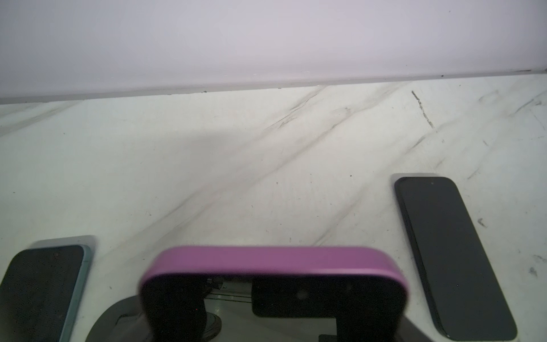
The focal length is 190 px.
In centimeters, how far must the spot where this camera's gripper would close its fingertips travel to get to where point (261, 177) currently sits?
15.3

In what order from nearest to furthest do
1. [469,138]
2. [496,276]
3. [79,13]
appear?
[496,276], [79,13], [469,138]

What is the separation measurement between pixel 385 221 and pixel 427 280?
60 mm

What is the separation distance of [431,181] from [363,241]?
0.113 meters

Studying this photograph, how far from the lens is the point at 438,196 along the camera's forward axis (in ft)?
0.737

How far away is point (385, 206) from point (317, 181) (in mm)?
83

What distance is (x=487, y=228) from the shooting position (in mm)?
220

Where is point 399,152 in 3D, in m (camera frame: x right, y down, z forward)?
(0.176, -0.016, 0.262)

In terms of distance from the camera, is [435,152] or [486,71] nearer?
[435,152]

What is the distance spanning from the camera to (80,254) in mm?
190

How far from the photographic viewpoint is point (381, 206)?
22.8cm

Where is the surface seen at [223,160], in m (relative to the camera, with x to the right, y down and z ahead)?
(-0.061, -0.005, 0.251)

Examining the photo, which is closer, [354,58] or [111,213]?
[111,213]

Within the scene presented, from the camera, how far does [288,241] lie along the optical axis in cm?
20.9

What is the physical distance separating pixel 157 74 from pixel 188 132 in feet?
0.410

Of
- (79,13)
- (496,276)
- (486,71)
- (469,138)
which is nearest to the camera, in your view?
(496,276)

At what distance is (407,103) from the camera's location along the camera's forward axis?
0.992ft

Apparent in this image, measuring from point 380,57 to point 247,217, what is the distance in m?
0.323

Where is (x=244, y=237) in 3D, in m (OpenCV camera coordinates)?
(-0.028, 0.074, 0.210)

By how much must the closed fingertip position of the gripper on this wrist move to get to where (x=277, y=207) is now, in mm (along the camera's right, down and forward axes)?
(10, -4, 131)

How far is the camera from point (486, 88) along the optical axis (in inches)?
12.64

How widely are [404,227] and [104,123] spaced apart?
410 millimetres

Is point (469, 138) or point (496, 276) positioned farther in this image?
point (469, 138)

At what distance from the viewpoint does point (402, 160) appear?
256 millimetres

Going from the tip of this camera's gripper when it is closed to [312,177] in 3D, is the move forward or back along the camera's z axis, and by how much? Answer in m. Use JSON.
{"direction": "forward", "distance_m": 0.149}

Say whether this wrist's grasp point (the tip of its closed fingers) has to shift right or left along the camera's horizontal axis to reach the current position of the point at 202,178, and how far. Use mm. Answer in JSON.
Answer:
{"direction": "left", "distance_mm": 84}

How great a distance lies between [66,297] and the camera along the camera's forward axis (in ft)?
0.578
